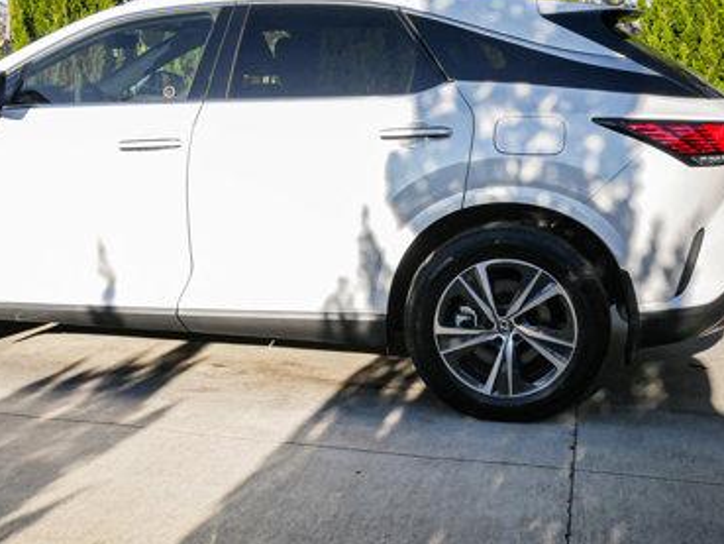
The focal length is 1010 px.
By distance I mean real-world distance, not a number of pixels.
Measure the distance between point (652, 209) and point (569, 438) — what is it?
3.11ft

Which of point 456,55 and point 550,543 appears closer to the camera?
point 550,543

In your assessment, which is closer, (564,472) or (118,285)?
(564,472)

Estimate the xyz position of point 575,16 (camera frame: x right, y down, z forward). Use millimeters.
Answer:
(898, -1078, 4332)

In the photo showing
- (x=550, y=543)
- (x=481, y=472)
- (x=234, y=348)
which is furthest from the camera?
(x=234, y=348)

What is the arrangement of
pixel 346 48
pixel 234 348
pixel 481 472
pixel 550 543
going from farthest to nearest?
1. pixel 234 348
2. pixel 346 48
3. pixel 481 472
4. pixel 550 543

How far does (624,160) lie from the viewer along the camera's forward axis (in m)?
4.02

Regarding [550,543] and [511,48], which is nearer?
[550,543]

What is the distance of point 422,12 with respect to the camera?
434cm

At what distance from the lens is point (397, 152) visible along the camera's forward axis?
13.7 feet

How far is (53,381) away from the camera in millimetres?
4637

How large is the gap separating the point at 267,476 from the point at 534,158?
1623 millimetres

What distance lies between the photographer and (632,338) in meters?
4.14

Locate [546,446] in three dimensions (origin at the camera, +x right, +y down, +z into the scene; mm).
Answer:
(700, 666, 3984)

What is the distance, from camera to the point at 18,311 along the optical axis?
4640 mm

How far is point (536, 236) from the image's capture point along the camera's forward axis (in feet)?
13.4

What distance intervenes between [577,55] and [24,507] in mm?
2737

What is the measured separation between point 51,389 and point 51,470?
101cm

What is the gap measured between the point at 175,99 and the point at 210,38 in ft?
1.10

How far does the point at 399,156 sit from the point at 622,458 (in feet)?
4.75

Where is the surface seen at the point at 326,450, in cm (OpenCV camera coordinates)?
(-14, 67, 386)

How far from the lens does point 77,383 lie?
4609 mm

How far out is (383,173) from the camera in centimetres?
419
